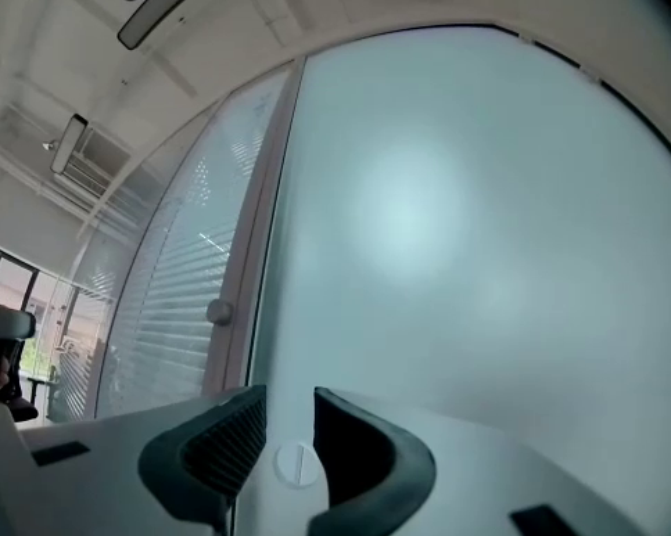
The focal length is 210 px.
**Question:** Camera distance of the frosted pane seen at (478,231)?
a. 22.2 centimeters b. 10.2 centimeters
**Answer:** a.

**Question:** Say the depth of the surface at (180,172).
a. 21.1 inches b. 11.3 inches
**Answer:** a.

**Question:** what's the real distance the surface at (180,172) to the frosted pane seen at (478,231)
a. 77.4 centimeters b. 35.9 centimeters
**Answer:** a.

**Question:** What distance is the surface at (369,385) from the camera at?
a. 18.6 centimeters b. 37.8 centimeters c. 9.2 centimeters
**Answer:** a.

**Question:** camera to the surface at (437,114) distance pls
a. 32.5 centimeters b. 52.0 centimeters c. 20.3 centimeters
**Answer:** a.

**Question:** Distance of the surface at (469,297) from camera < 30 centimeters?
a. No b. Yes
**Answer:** b.

